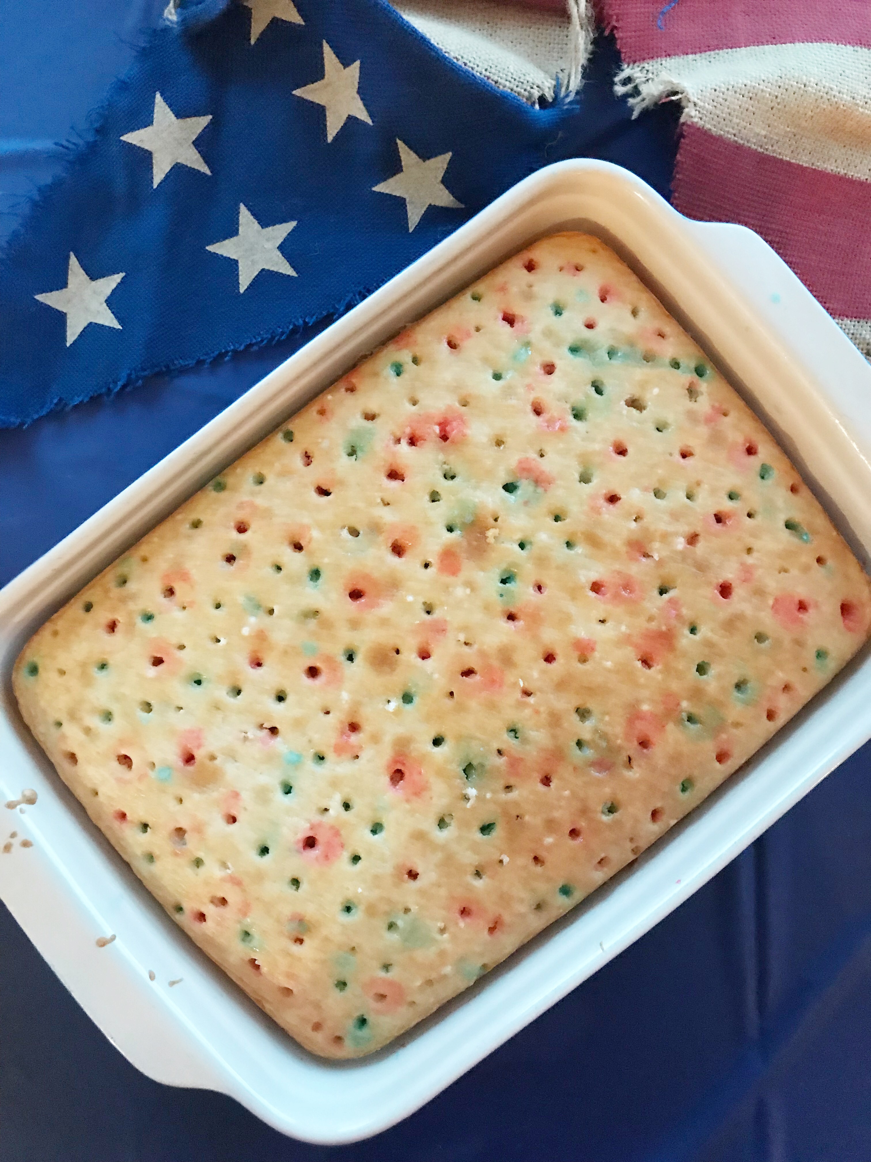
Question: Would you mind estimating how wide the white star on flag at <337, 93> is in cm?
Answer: About 4.0 cm

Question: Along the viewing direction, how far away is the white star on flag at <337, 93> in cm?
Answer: About 49.2 cm

